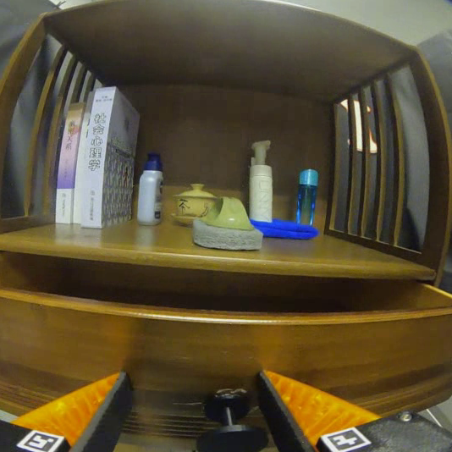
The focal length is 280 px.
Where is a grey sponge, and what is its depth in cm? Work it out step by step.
Pixel: (214, 237)
Edges: (192, 231), (261, 243)
Size in the image = sqrt((261 - 192)**2 + (243 - 231)**2) = 70 px
True size ~ 7.4 cm
Distance from the camera = focal length * true size / size in the image = 280 * 7.4 / 70 = 29.6 cm
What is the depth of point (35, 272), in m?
0.321
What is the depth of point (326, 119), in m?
0.511
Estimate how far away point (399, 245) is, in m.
0.330
